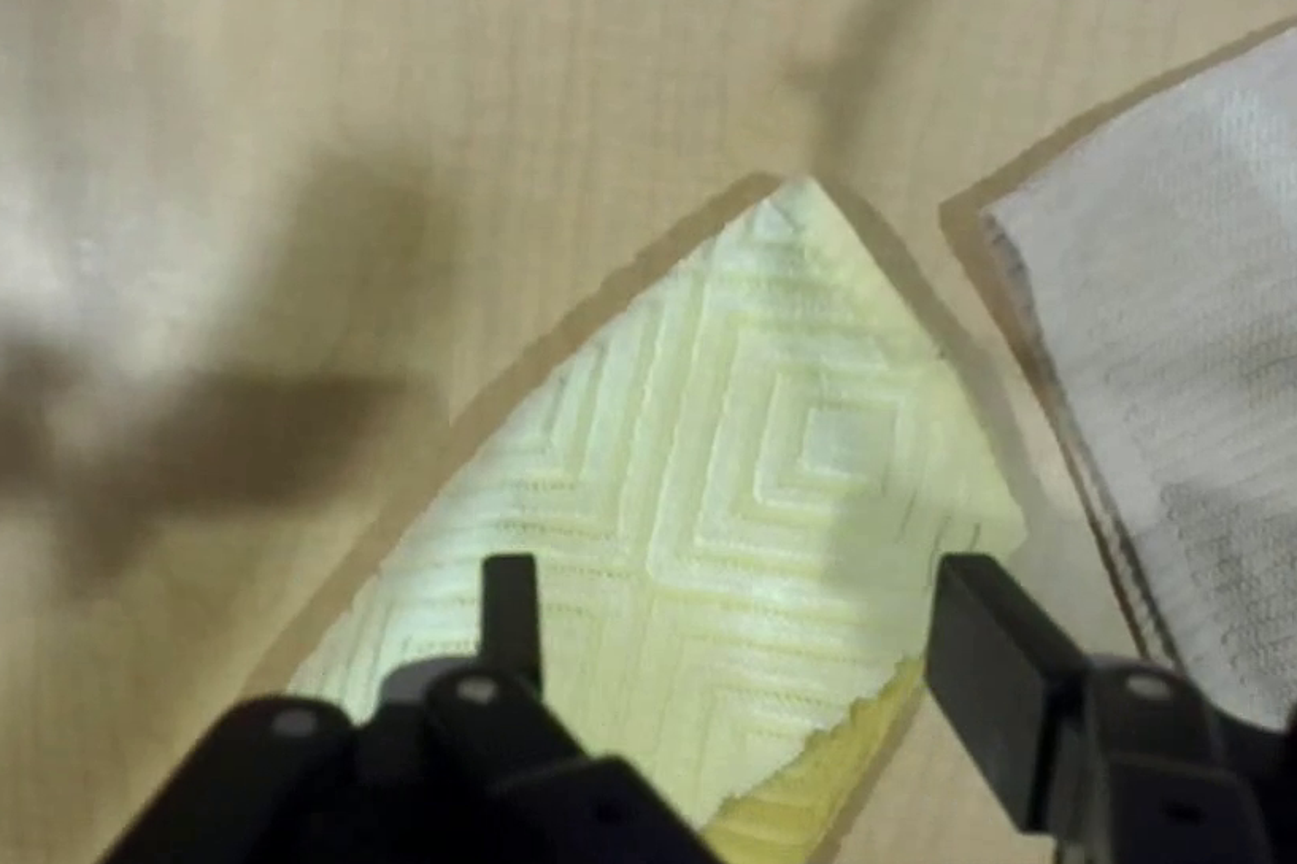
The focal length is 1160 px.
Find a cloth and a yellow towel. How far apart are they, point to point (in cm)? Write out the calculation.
Cloth: at (1269, 250), depth ~ 29.0 cm
Yellow towel: at (740, 472), depth ~ 27.5 cm
Difference across the image ~ 14.5 cm
Depth difference = 29.0 - 27.5 = 1.5 cm
Distance = sqrt(difference across the image**2 + depth difference**2) = sqrt(14.5**2 + 1.5**2) = 14.6 cm
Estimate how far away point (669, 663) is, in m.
0.272
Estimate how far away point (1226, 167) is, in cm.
28.8
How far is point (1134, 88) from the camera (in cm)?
29.3
